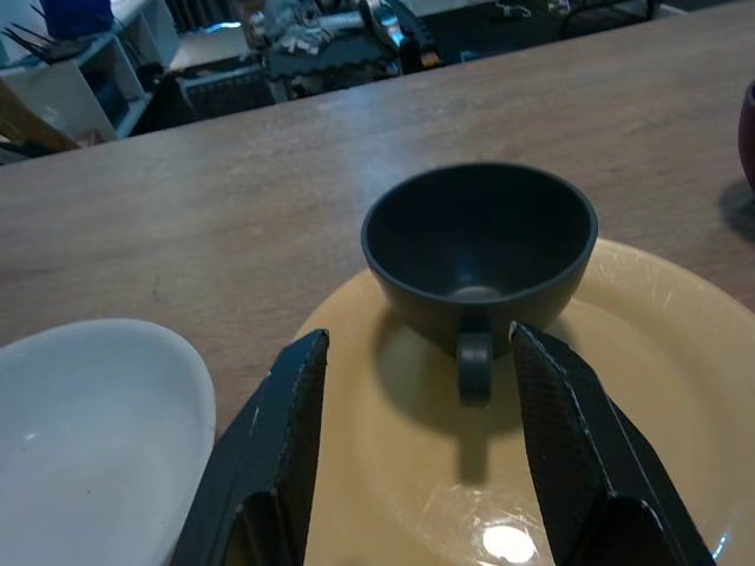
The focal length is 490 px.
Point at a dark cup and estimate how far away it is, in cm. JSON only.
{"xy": [479, 248], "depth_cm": 26.7}
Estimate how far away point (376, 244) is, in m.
0.230
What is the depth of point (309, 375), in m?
0.089
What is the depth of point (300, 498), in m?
0.077
